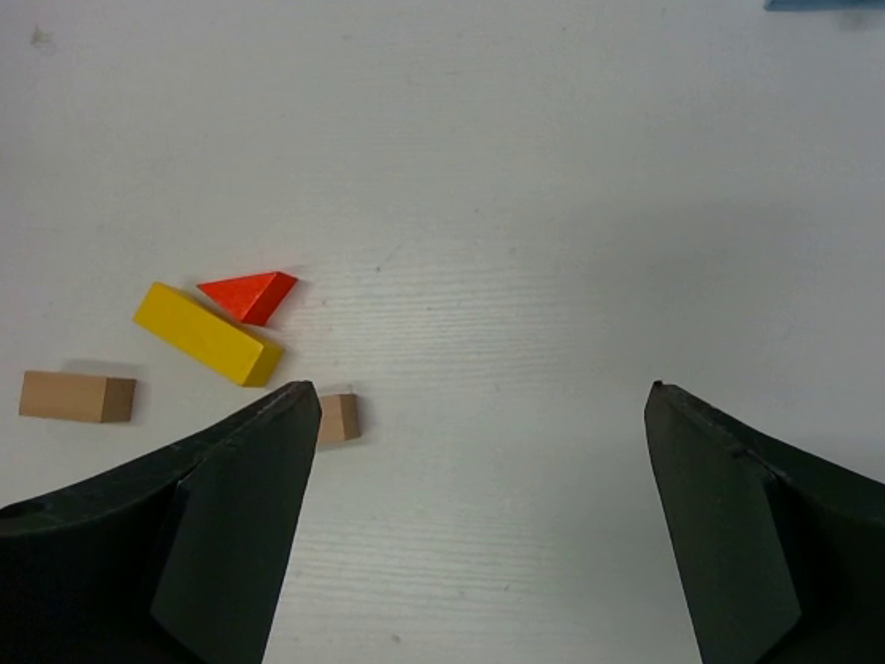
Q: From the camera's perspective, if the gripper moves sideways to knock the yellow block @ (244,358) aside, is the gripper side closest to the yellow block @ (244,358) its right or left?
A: Left
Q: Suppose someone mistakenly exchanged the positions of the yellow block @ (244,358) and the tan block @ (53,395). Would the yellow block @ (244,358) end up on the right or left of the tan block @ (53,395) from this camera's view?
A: Left
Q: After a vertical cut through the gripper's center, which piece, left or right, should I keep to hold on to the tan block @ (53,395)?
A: Left
